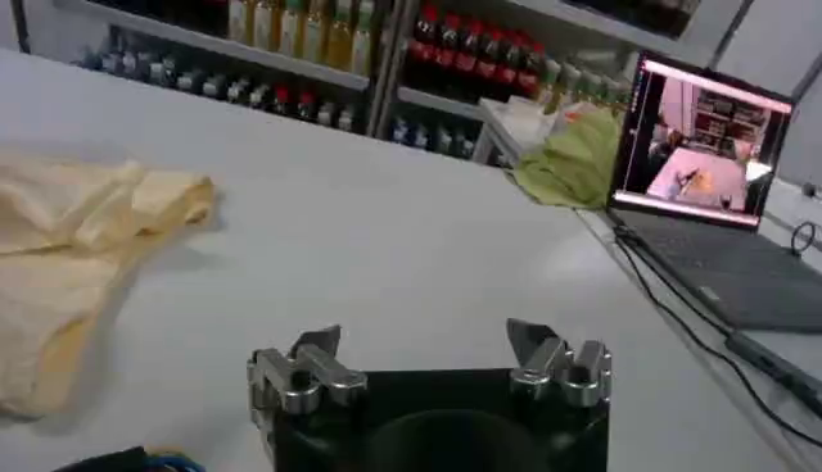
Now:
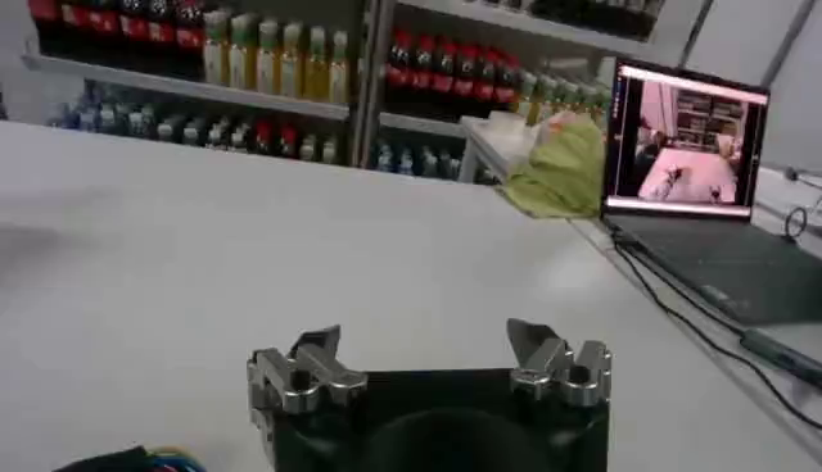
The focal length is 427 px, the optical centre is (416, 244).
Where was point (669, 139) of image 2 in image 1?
[685, 139]
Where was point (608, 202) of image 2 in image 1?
[615, 196]
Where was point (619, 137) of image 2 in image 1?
[634, 133]
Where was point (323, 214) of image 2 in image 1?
[332, 178]
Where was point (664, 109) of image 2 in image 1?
[684, 108]
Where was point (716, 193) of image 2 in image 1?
[726, 199]
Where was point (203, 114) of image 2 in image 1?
[223, 71]
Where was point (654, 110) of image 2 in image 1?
[673, 109]
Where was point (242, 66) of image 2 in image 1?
[266, 25]
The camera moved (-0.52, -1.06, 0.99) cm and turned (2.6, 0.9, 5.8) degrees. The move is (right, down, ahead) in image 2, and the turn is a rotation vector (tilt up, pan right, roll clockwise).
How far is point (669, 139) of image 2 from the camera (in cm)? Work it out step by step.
In image 1: (685, 139)
Lens distortion: small
Corrected for the turn = (685, 139) rotated by (-2.6, -0.9, -5.8) degrees = (662, 135)
Parallax in x = 662 - 669 = -7 px, too small to triangulate
Depth by eye ≈ 69.3 cm
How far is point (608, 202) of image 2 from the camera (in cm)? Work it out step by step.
In image 1: (615, 196)
Lens distortion: small
Corrected for the turn = (615, 196) rotated by (-2.6, -0.9, -5.8) degrees = (601, 197)
Parallax in x = 601 - 608 = -7 px, too small to triangulate
Depth by eye ≈ 66.6 cm
